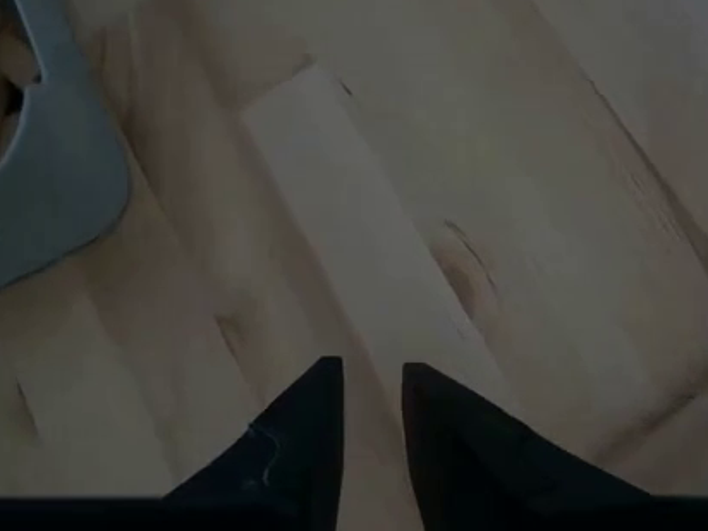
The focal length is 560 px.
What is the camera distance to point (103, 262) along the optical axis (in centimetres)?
24.5

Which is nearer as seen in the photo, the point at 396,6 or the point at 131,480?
the point at 131,480

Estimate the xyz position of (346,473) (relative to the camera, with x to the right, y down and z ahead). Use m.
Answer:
(-0.003, 0.082, 0.216)

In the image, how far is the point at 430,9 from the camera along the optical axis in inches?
9.85

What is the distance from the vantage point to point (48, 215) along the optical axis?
206 mm

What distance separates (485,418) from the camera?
0.079 meters

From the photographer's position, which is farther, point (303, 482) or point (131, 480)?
point (131, 480)

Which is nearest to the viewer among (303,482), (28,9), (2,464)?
(303,482)

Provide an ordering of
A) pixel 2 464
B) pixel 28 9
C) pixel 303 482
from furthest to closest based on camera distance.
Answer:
pixel 2 464 → pixel 28 9 → pixel 303 482

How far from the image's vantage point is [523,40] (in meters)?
0.242

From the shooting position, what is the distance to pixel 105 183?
225 millimetres

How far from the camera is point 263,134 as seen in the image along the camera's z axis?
248mm

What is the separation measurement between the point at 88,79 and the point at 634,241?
24.4 cm

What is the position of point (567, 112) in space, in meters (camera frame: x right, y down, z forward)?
(0.087, -0.062, 0.234)

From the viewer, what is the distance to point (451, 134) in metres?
0.238

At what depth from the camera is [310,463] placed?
0.208 feet

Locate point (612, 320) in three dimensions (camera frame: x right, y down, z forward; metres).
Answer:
(0.098, 0.021, 0.216)

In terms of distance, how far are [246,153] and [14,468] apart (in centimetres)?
17.1

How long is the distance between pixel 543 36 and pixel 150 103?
17.7 centimetres

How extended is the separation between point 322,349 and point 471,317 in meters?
0.061

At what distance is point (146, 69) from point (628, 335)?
0.785 feet

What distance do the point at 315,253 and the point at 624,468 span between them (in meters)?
0.143

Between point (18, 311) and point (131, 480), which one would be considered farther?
point (18, 311)
